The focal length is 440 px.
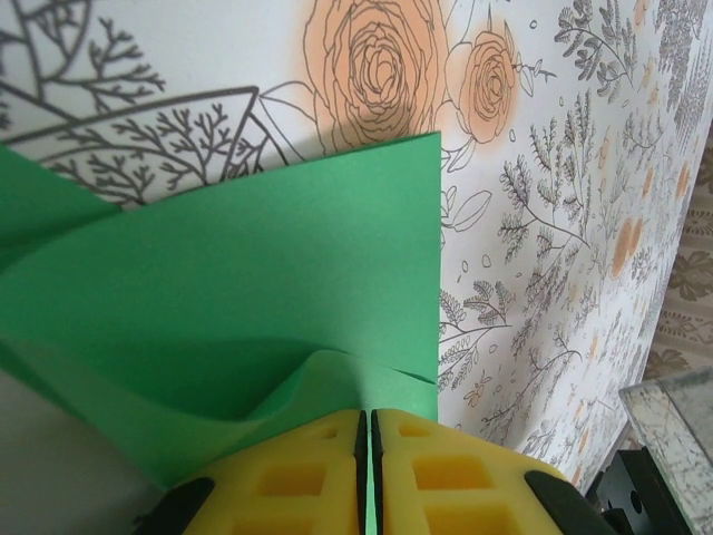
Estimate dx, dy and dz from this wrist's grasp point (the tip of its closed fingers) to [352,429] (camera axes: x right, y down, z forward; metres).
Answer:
(-0.003, -0.005, -0.016)

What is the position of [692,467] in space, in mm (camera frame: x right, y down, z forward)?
(66, 40, 86)

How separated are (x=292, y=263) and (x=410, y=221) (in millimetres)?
31

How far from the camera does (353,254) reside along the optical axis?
8.2cm

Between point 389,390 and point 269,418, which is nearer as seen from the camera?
point 269,418

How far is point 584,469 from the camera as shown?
385 millimetres

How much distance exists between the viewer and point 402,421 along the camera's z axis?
0.08 m

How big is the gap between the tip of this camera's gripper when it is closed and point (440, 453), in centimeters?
2.7

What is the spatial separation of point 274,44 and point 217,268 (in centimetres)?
3.3

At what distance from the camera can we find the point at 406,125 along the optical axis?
0.09 metres

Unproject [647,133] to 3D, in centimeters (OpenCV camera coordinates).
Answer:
(17.4, -8.2, 26.0)

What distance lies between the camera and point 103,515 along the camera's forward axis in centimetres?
5.9

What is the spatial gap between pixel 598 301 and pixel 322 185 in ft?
0.81

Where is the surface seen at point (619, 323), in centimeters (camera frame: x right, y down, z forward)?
(20.7, 4.4, 34.3)

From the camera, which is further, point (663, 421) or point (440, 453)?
point (663, 421)

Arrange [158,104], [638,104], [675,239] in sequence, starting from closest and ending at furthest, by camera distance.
[158,104]
[638,104]
[675,239]

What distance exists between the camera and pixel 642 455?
14.6cm

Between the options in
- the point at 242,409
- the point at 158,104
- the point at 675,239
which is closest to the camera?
the point at 158,104

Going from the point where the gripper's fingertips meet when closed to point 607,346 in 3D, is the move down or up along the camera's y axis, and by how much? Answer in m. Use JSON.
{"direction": "down", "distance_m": 0.024}

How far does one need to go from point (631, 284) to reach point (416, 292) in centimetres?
31.5

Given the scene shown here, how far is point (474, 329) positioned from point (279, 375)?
0.08 meters

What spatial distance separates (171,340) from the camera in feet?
0.20

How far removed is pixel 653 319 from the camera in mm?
514

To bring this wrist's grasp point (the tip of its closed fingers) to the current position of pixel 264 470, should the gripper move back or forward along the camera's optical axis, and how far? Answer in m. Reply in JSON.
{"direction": "back", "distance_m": 0.027}

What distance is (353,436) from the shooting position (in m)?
0.08

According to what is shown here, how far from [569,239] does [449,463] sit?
0.487ft

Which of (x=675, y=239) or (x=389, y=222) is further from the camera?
(x=675, y=239)
